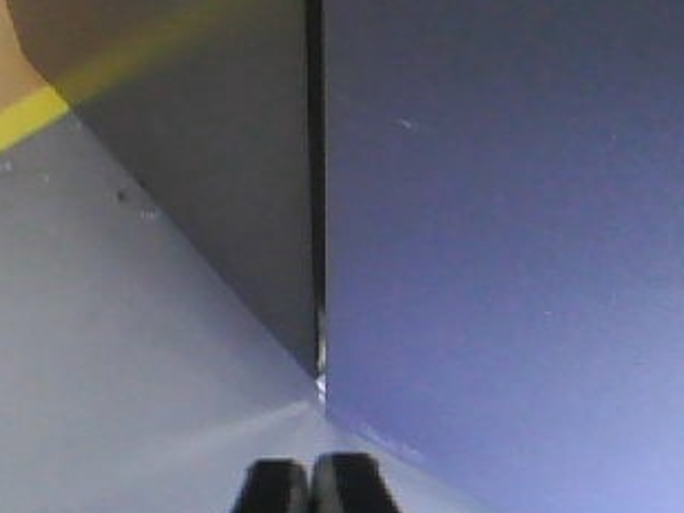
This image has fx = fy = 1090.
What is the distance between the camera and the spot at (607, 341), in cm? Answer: 74.2
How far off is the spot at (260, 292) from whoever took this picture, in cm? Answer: 117.7
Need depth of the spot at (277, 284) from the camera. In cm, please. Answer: 110.1
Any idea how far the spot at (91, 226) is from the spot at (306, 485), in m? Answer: 1.255
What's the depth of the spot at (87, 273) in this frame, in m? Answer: 1.292
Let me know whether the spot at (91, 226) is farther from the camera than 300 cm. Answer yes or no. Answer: No
